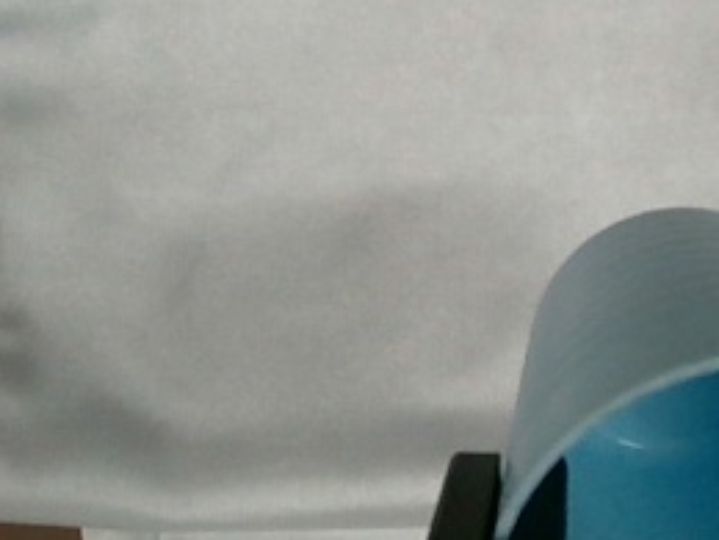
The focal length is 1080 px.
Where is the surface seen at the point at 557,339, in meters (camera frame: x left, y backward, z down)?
(-0.031, -0.165, 0.011)

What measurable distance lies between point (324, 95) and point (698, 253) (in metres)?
0.18

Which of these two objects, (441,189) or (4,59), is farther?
(4,59)

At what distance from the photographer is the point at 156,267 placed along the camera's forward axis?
0.35 meters

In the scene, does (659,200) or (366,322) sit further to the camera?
(366,322)

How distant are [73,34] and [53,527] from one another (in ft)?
0.52

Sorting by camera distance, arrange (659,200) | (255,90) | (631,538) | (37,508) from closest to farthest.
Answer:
1. (631,538)
2. (659,200)
3. (255,90)
4. (37,508)

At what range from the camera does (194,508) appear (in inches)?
14.04

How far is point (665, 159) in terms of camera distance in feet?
1.02

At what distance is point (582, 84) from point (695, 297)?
0.589ft

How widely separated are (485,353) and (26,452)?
5.67 inches

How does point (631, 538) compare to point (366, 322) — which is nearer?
point (631, 538)

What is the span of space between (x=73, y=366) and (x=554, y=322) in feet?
0.71

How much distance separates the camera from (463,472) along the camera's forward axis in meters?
0.16

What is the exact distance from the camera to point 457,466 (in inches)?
6.35

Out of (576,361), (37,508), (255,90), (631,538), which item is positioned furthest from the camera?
(37,508)

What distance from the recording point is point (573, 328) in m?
0.16

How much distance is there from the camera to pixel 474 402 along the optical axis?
33.5 centimetres

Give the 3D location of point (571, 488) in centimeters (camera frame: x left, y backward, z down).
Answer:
(-4.1, -21.0, 4.2)

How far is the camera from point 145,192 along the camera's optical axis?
348 mm

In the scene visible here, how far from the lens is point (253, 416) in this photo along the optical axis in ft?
1.15

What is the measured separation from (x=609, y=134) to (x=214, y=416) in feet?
0.49

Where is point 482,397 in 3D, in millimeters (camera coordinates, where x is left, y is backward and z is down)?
(-38, -334, 39)
